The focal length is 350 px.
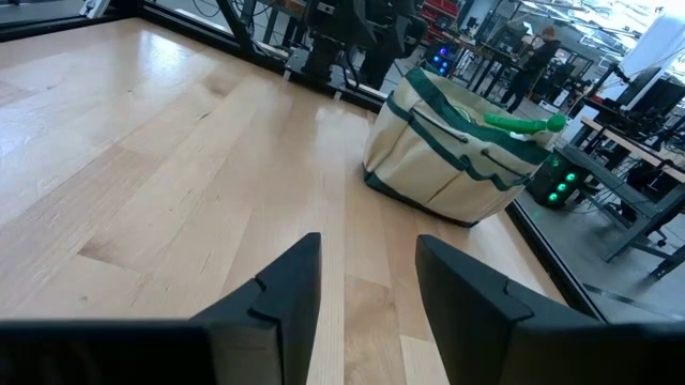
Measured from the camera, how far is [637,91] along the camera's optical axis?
10.954ft

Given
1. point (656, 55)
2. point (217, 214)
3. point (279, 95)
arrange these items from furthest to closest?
point (656, 55), point (279, 95), point (217, 214)

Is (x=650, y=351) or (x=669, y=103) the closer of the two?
(x=650, y=351)

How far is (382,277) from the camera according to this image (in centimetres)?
33.1

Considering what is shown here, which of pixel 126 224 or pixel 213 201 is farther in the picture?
pixel 213 201

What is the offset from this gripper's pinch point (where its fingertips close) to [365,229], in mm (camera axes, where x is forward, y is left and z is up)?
(274, -20, -23)

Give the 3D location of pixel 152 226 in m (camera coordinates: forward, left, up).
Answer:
(0.273, 0.148, -0.027)

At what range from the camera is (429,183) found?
420 mm

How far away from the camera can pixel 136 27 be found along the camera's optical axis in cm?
60.7

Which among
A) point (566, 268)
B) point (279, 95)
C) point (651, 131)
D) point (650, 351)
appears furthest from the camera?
point (651, 131)

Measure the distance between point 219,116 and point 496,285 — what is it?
454 mm

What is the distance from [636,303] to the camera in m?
2.35

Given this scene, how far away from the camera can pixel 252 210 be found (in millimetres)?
336

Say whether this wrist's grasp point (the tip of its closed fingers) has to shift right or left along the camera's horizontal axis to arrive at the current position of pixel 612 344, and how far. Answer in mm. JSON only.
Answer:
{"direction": "right", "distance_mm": 20}

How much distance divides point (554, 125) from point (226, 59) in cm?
55.9

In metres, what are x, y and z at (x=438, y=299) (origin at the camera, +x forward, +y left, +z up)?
(0.086, -0.025, -0.027)

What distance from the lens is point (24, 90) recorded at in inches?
13.62

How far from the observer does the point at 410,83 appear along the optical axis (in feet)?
1.39

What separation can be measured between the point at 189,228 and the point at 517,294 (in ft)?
0.89

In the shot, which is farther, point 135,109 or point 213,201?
point 135,109

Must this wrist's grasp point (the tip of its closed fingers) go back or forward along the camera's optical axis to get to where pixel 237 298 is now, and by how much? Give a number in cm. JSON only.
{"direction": "back", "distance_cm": 4.4}

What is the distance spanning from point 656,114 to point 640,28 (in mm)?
1019

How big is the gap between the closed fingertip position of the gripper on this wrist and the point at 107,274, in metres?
0.20

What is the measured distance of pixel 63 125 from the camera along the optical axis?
32.7cm

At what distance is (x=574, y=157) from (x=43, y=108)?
3.63m

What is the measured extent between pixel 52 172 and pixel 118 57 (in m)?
0.28

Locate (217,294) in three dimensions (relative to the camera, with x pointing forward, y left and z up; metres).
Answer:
(0.248, 0.087, -0.074)
